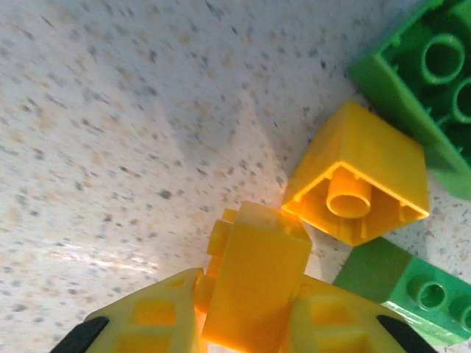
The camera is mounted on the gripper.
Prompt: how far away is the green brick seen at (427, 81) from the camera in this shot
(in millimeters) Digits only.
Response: 85

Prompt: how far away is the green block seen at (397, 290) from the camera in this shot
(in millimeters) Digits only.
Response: 85

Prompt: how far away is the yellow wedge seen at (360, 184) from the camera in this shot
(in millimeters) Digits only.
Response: 85

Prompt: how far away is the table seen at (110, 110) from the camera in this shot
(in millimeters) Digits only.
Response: 100

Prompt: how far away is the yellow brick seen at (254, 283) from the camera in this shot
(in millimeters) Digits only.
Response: 73

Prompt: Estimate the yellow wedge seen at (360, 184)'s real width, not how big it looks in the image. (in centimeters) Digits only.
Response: 4.1

